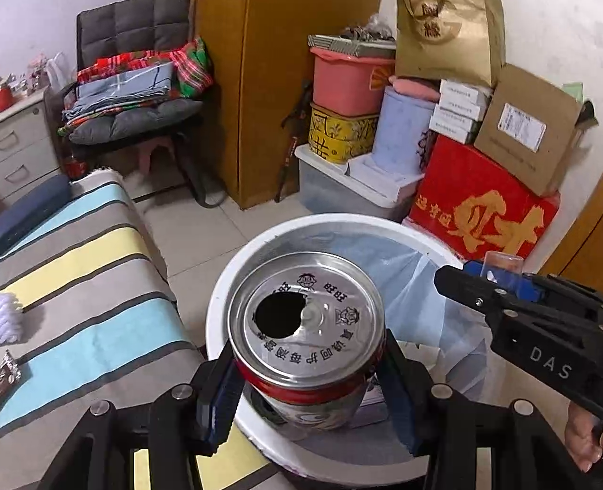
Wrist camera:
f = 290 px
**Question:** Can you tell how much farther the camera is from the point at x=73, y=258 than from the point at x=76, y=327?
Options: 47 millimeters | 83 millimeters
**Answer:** 47 millimeters

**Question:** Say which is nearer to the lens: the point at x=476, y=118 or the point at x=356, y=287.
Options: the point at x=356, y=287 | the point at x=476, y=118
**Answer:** the point at x=356, y=287

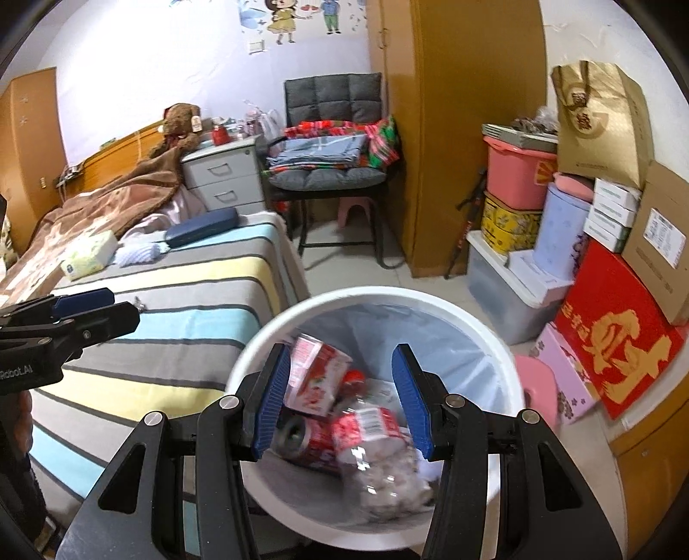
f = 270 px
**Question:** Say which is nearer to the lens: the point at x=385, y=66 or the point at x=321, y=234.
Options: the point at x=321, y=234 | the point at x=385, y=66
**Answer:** the point at x=385, y=66

